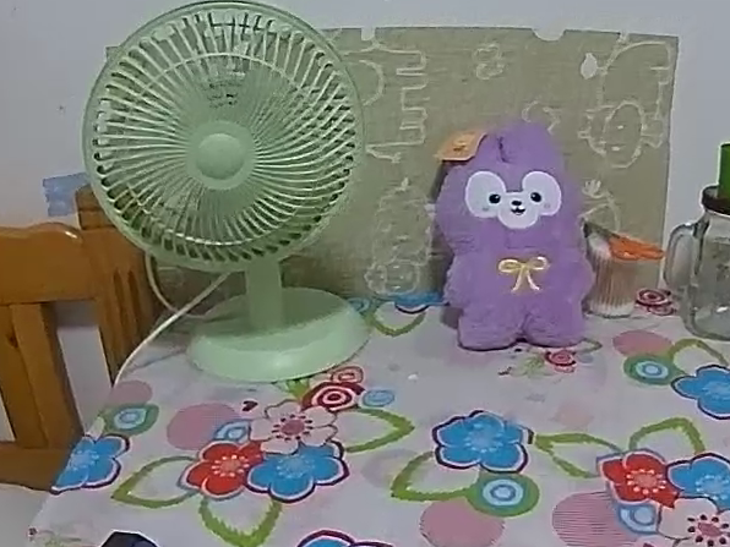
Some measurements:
If the fingers spread to 7 cm, is the purple plush toy seen at 510,220 narrow enough for them? No
From the camera's view, to reach the purple plush toy seen at 510,220, which way must the green desk fan seen at 224,137 travel horizontally? Right
Tell me whether the purple plush toy seen at 510,220 needs to go down or up in the image to reach the green desk fan seen at 224,137. Up
